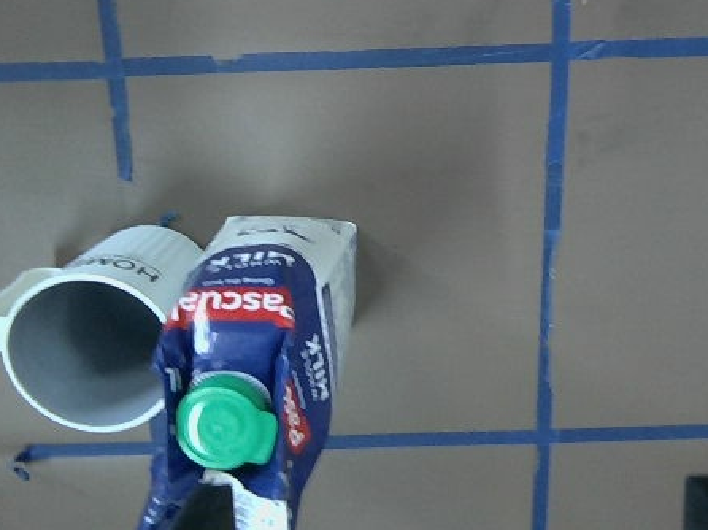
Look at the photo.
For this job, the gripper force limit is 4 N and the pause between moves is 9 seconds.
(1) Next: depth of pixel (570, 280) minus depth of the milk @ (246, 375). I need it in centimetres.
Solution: 17.1 centimetres
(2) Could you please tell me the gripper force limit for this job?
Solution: The gripper force limit is 4 N.
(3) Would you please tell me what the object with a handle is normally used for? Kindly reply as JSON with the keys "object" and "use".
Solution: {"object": "mug", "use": "holding drinks"}
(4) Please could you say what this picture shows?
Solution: The picture shows a white mug and a milk carton on a surface marked with lines of blue tape.
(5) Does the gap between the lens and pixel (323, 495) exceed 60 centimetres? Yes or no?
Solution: no
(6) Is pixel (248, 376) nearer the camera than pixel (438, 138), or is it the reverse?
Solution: pixel (248, 376)
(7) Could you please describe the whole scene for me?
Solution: A white mug lies on its side next to a blue and white milk carton with a green cap. They are on a plain brownish-grey surface marked with crossing strips of blue tape. Dark shapes are partly visible at the bottom and right edges of the photo.
